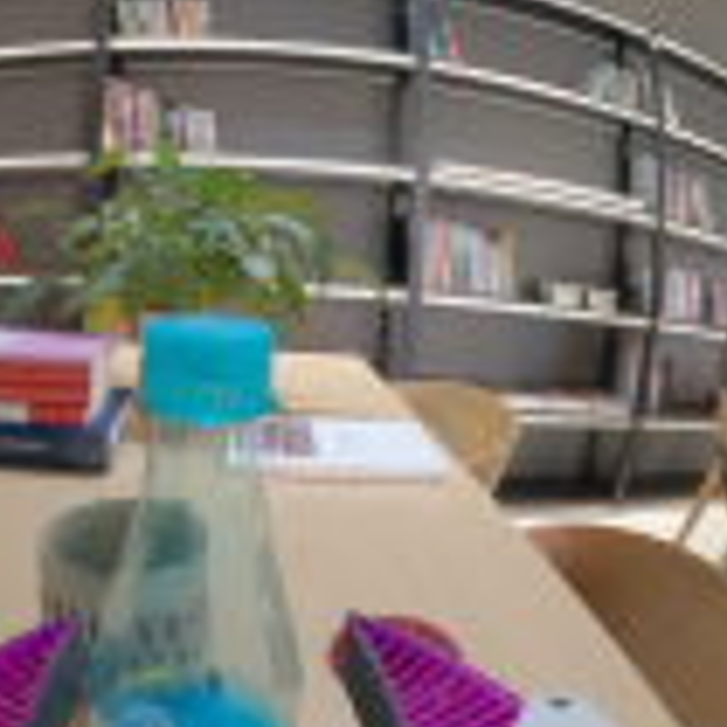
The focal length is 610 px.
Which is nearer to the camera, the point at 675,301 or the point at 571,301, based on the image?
the point at 571,301

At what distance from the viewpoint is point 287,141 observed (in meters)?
2.160

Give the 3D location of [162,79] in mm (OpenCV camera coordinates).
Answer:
(-692, -1078, 2003)

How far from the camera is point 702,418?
2.566m

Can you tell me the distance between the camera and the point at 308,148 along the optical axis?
7.160 feet

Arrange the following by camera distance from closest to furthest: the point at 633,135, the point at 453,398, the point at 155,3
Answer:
the point at 453,398
the point at 155,3
the point at 633,135

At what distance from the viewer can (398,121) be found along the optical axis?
7.254 feet

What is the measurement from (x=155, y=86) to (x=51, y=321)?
39.47 inches

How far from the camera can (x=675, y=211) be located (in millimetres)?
2405

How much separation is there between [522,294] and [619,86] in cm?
104.1

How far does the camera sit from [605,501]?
97.37 inches

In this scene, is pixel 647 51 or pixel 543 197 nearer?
pixel 543 197

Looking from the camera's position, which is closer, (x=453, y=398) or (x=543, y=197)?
(x=453, y=398)

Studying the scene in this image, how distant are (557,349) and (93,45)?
7.208 ft

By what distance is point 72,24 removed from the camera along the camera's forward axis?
1.874 meters

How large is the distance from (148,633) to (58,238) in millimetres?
2267

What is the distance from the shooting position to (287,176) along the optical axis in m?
2.183

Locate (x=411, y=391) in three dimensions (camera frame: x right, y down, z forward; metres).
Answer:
(0.102, 0.055, 1.253)

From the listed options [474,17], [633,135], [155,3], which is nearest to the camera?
[155,3]

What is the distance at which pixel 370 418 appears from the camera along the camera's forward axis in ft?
2.847

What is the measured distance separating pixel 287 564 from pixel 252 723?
13.17 inches

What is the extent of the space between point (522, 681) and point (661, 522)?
7.921 feet

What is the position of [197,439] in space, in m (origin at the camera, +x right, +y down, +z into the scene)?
(-0.034, 0.016, 0.121)
